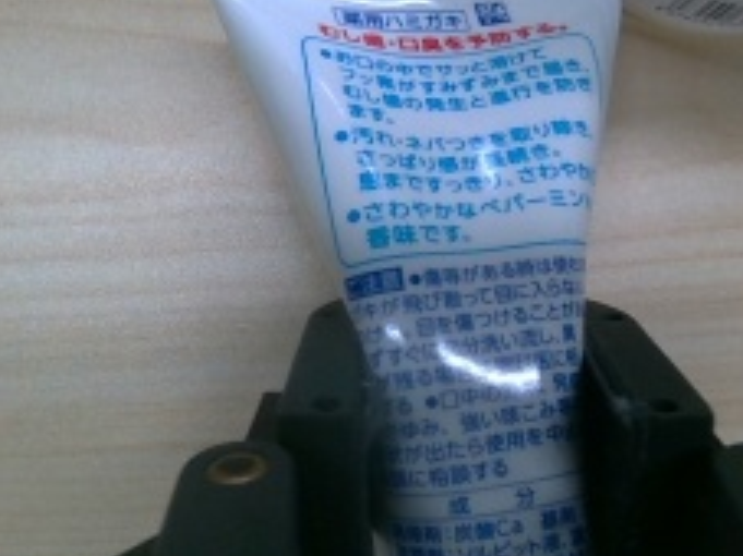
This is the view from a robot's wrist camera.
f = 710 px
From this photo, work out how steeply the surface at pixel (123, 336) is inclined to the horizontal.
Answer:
~0°.
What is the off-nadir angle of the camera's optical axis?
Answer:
~6°.
